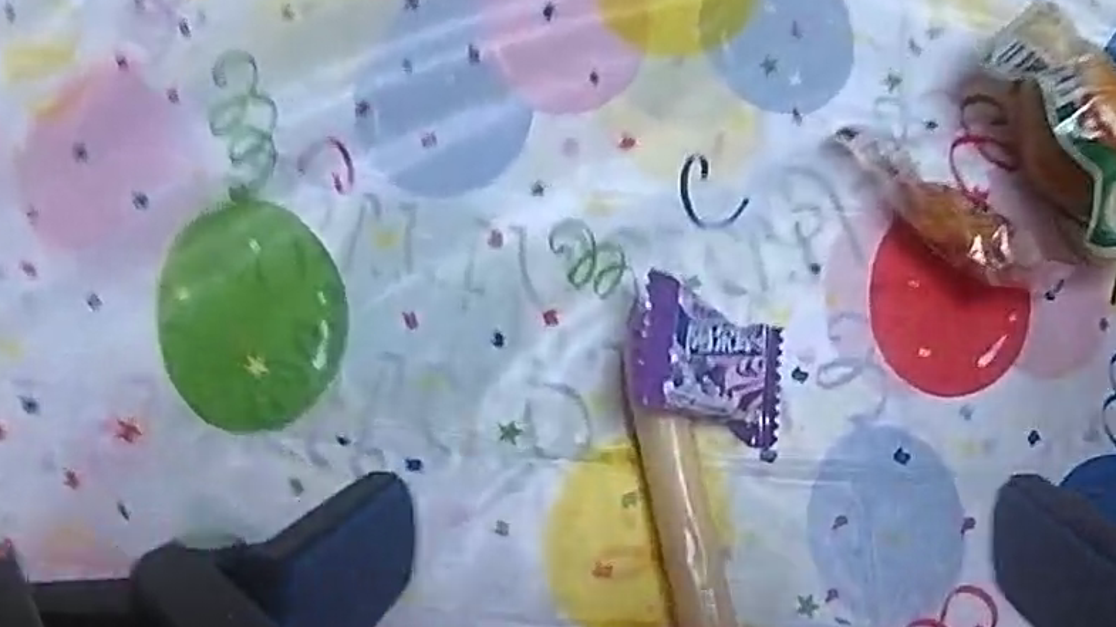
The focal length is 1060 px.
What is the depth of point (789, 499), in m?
0.23
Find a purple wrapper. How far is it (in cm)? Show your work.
Location: (688, 361)
Opposite edges: (630, 331), (777, 384)
Span in the image = sqrt((777 - 630)^2 + (384 - 331)^2) = 156 px
Physical span ≈ 3.6 cm
Distance = focal length * physical span / span in the image = 1060 * 3.6 / 156 = 24.5 cm
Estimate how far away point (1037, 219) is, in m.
0.27
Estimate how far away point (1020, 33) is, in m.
0.26
